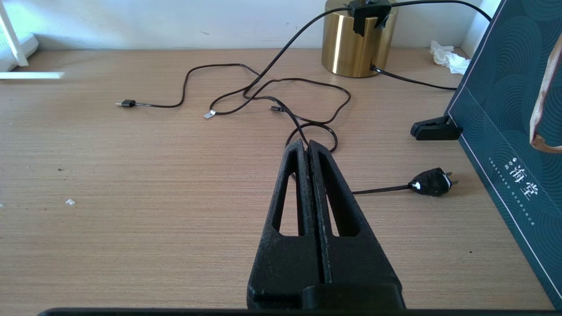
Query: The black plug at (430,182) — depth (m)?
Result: 0.332 m
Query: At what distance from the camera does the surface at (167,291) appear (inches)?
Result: 10.3 in
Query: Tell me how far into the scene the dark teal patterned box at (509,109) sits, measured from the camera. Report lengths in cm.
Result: 31.4 cm
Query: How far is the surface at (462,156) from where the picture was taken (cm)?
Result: 38.3 cm
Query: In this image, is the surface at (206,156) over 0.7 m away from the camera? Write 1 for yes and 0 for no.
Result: 0
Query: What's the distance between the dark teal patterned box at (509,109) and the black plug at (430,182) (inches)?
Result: 4.5 in
